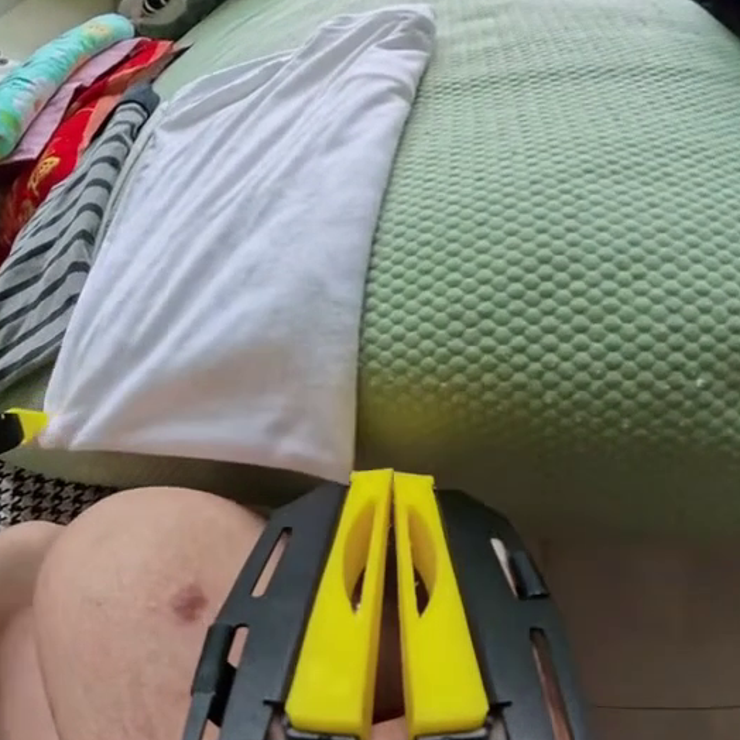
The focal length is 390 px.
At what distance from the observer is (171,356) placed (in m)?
0.215

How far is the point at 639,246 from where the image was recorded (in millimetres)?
132

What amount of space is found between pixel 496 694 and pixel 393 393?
12.8 cm

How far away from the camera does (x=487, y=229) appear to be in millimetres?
159

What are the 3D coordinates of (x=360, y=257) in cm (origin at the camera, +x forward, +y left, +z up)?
(18.0, 0.4, 5.1)

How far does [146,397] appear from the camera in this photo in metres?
0.217

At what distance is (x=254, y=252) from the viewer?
8.61 inches

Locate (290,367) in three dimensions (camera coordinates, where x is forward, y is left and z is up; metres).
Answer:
(0.182, 0.036, 0.002)

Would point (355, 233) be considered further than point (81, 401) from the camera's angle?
No

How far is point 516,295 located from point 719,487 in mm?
116

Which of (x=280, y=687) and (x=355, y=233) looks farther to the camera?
(x=355, y=233)

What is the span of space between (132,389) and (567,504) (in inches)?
9.78

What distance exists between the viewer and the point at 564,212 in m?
0.149

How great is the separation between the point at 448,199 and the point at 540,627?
0.555ft

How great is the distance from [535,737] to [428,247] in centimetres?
16.8

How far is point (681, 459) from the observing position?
123 mm

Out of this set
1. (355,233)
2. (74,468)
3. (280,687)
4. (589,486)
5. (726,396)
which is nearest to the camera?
(280,687)

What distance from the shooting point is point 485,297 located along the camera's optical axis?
15.4 cm

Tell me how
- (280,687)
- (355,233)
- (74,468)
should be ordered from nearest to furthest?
(280,687)
(355,233)
(74,468)

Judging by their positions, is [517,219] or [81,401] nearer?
[517,219]

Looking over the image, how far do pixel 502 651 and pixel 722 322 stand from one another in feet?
0.459

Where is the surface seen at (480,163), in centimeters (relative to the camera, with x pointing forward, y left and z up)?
(17.8, -4.9, 10.1)

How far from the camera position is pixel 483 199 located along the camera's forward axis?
165mm
